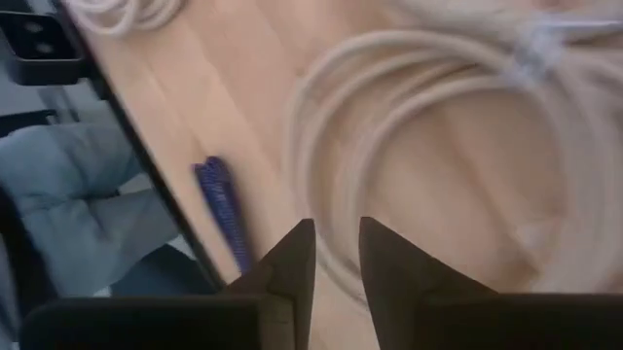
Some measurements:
Q: does the spot at pixel 525,15 sit further than 0.09 metres away from the lens
Yes or no?
A: Yes
Q: Need depth of the spot at pixel 345,47 from the camera.
A: Approximately 0.140 metres
Q: What is the depth value of the spot at pixel 96,216?
A: Approximately 0.654 metres
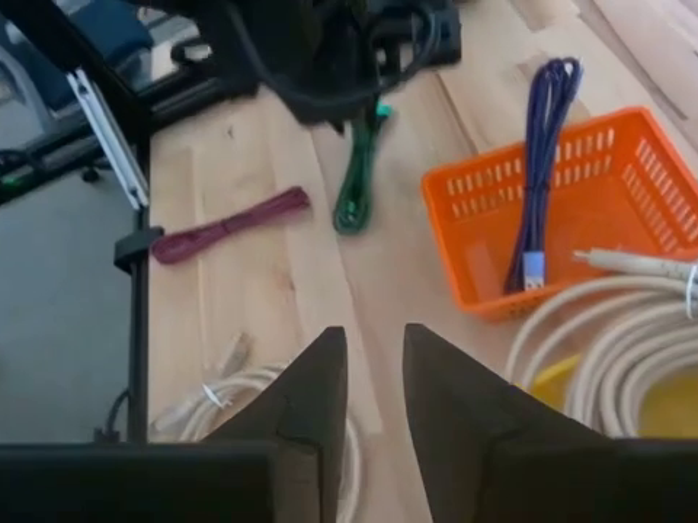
Q: does the spot at pixel 550,42 sit further than 1 metre away from the lens
Yes or no?
A: No
Q: Need depth of the spot at pixel 22,419 from the camera.
A: Approximately 1.522 metres
Q: What is the depth value of the spot at pixel 634,359?
A: Approximately 0.234 metres
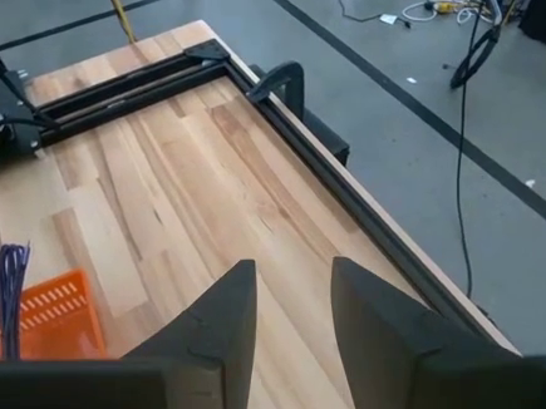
Q: does the spot at pixel 270,157 sit further than 0.3 metres away from the lens
Yes or no?
A: Yes
Q: Need depth of the spot at pixel 387,129 from the camera.
A: Approximately 1.783 metres
Q: What is the depth value of the spot at pixel 364,363?
A: Approximately 0.081 metres
